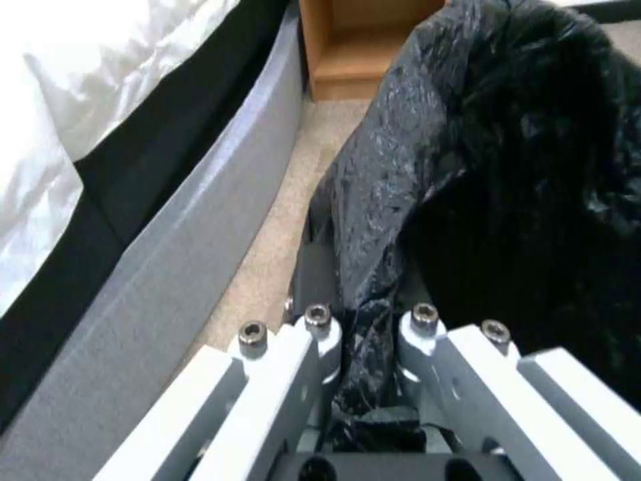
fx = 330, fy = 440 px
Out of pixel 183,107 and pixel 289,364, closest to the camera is pixel 289,364.
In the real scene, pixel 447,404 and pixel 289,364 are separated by 41 mm, point to point.
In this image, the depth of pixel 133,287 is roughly 474 mm.
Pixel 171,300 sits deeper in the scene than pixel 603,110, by 407 mm.
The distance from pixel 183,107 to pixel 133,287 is 241 mm.
